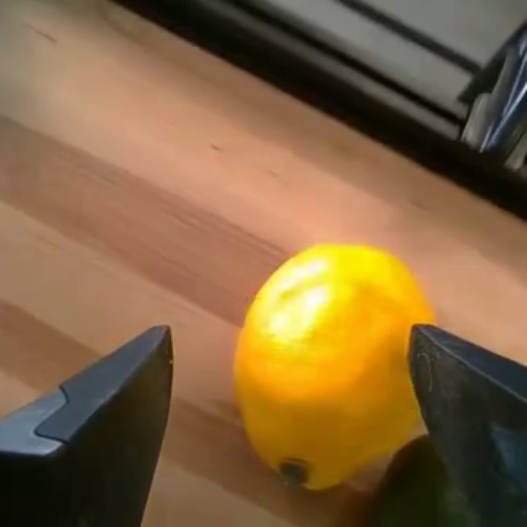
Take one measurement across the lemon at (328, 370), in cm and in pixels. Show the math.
True span ≈ 6.2 cm
Endpoints: (310, 488), (348, 247)
Span in pixels = sqrt((348 - 310)^2 + (488 - 247)^2) = 244 px
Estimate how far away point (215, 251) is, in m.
0.16
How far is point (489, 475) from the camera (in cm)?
7.7
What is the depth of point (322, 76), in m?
0.19
